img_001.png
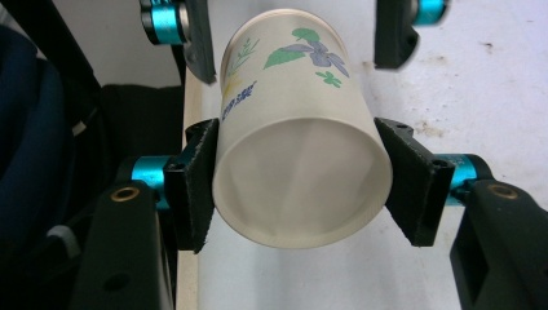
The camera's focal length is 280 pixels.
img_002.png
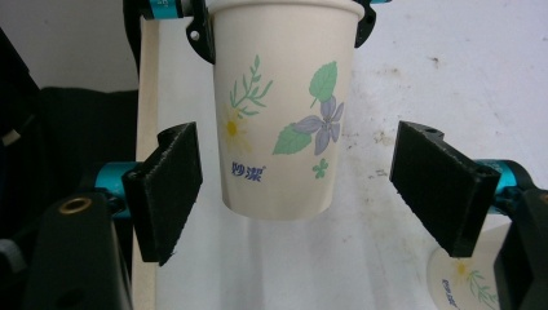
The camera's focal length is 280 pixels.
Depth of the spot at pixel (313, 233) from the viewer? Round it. Roughly 7 in from the viewpoint.
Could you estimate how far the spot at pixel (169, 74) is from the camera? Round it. I'd say 9 in.
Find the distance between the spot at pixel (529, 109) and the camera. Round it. Roughly 10 in from the viewpoint.
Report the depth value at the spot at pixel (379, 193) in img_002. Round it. Its depth is about 8 in.
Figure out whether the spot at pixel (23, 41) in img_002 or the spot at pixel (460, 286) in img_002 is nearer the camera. The spot at pixel (460, 286) in img_002 is the nearer one.
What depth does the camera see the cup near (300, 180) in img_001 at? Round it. Looks like 3 in.
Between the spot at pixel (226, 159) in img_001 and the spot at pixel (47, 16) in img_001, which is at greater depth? The spot at pixel (47, 16) in img_001 is farther.
